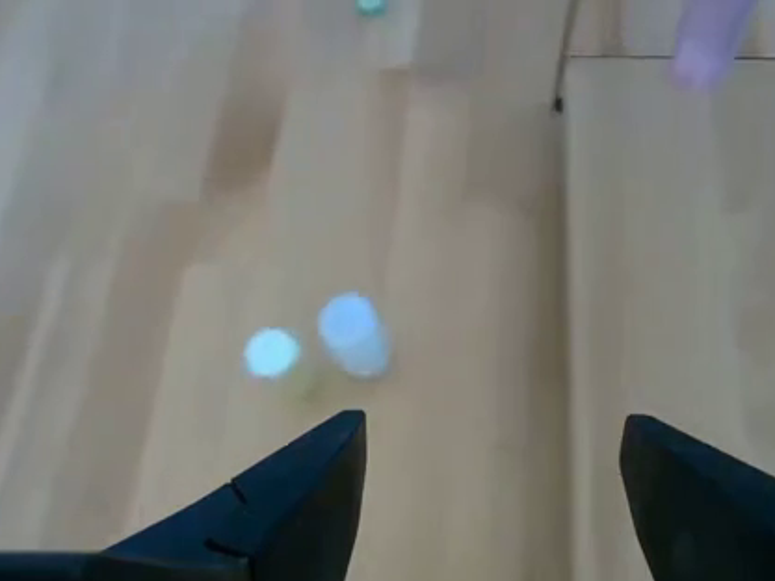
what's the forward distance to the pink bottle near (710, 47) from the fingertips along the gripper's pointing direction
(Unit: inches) 6.8 in
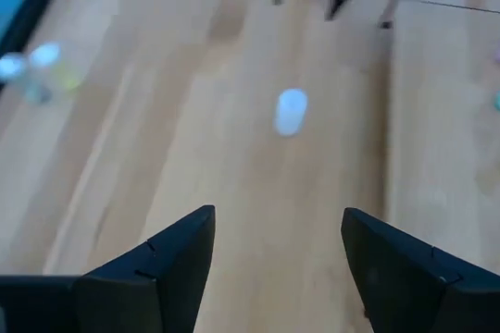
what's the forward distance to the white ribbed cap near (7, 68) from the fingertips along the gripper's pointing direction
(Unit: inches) 10.0 in
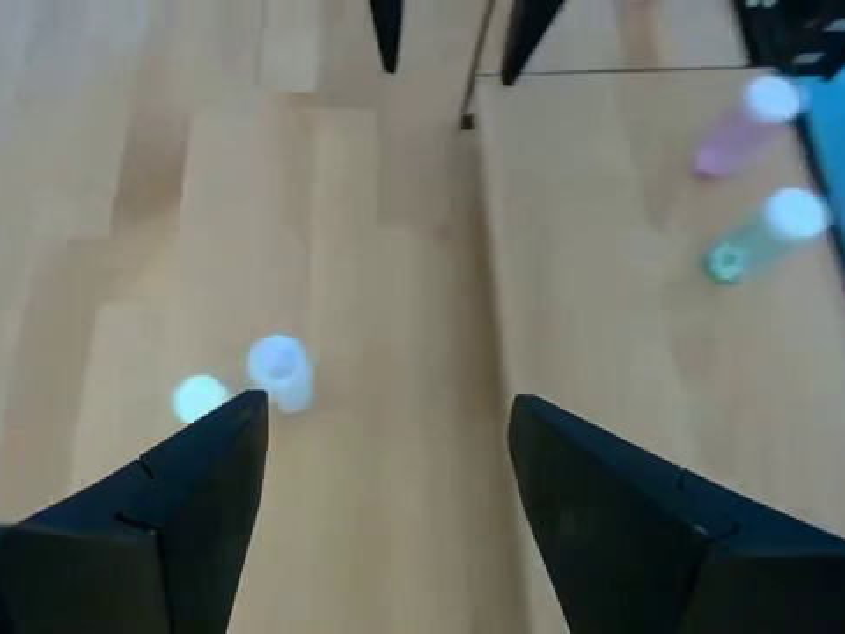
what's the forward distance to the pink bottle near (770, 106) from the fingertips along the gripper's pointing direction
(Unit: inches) 8.5 in
